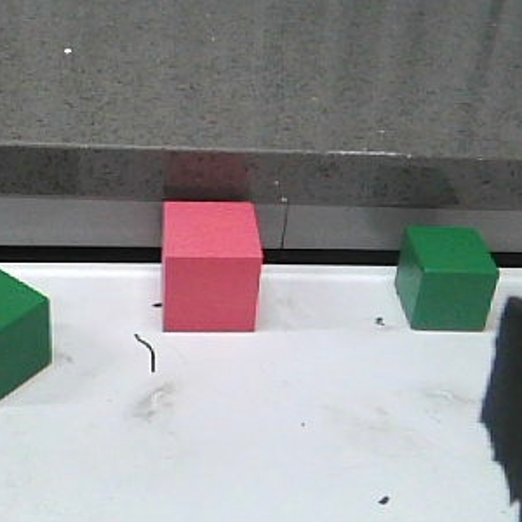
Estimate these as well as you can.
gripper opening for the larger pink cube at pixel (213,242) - 57 millimeters.
